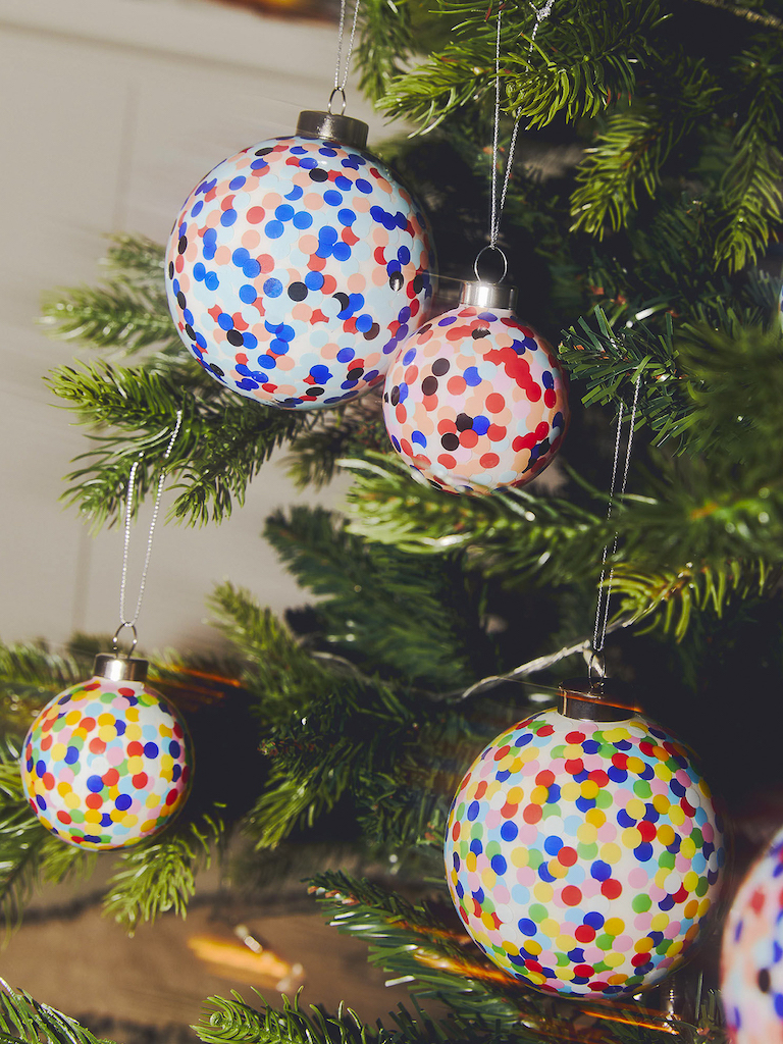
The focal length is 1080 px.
Physically, the silver hanging string located at (607,589) is about 9.3cm in length.
From one end to the other, the silver ornament cap located at (333,127) is roughly 2.2cm.
For the large blue bauble with dots located at (298,270), the width is 7.7cm.
For the christmas bauble located at (582,854), the width is 7.5cm.
Between the christmas bauble located at (582,854) and the silver ornament cap located at (333,127), the more distant from the lens is the silver ornament cap.
